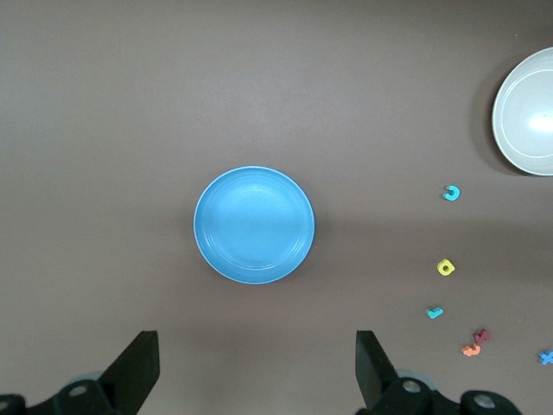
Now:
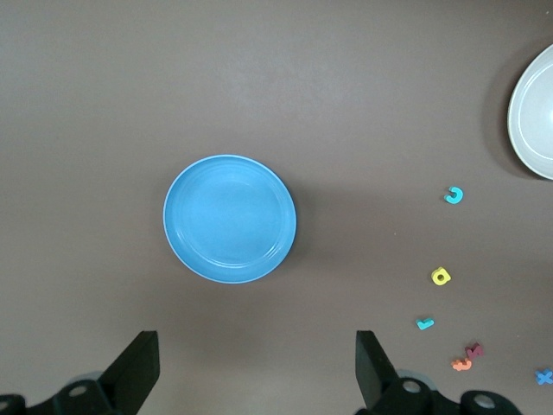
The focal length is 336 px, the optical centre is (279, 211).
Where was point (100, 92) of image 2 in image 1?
[135, 116]
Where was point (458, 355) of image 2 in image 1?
[467, 341]
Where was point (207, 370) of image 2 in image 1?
[235, 370]
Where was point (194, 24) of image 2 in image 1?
[218, 55]
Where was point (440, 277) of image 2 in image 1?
[445, 268]
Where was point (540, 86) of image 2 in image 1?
[517, 95]
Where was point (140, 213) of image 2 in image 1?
[171, 224]
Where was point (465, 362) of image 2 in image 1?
[474, 348]
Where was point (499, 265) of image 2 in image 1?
[497, 254]
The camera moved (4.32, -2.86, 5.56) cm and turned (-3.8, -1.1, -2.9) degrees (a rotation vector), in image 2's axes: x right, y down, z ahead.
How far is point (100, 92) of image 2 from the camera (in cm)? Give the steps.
In image 1: (135, 116)
Lens distortion: small
Corrected for the turn = (135, 116) rotated by (3.8, 1.1, 2.9) degrees = (145, 85)
Disparity in x = 145 - 100 = 45 px
Pixels from centre = 145 - 279 = -134 px
Depth = (focal length * move right - pixels from centre * move ahead) / disparity = (336 * 4.32 - (-134) * 5.56) / 45 = (1451.52 - (-745.04)) / 45 = 2196.56 / 45 = 48.8 cm
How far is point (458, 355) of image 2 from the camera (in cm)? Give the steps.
In image 1: (467, 341)
Lens distortion: small
Corrected for the turn = (467, 341) rotated by (3.8, 1.1, 2.9) degrees = (465, 327)
Disparity in y = 327 - 355 = -28 px
Pixels from centre = 327 - 211 = 116 px
Depth = (focal length * move down - pixels from centre * move ahead) / disparity = (336 * (-2.86) - 116 * 5.56) / (-28) = (-960.96 - 644.96) / (-28) = -1605.92 / (-28) = 57.4 cm
